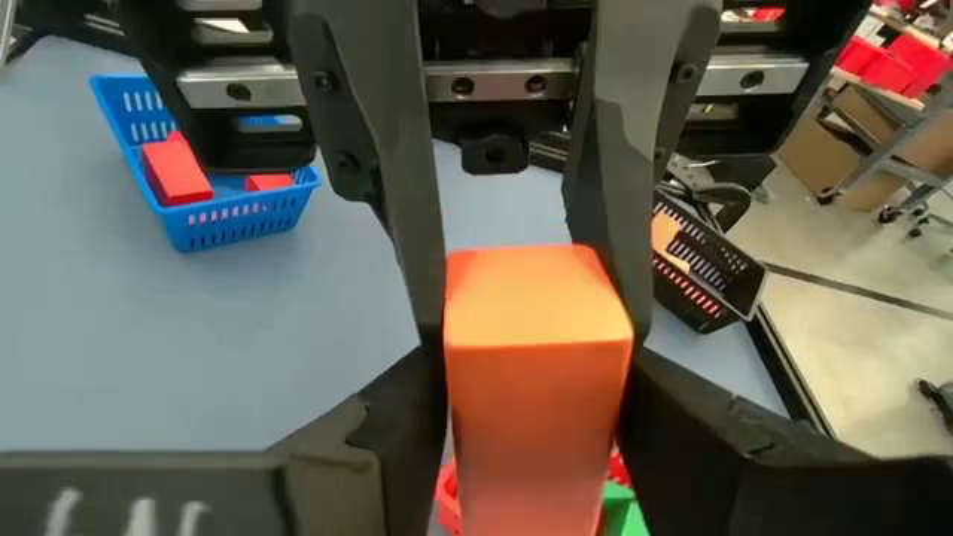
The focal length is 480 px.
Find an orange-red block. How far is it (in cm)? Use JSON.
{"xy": [538, 326], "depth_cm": 8.0}
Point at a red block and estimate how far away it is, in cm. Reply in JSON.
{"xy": [180, 185], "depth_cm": 33.5}
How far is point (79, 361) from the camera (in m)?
0.272
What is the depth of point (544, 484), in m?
0.096
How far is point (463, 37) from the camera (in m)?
0.127
